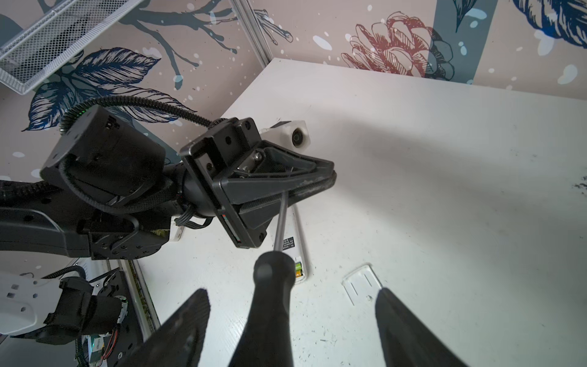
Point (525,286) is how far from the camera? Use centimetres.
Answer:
That's 24.1 cm.
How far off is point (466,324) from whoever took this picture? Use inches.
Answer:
Maybe 9.6 in.
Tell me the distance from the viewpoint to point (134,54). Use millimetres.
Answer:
About 539 mm.
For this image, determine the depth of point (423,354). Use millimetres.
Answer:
Approximately 61 mm.
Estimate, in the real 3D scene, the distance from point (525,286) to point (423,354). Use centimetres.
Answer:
Roughly 30.3 cm.
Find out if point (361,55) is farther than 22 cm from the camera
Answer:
Yes
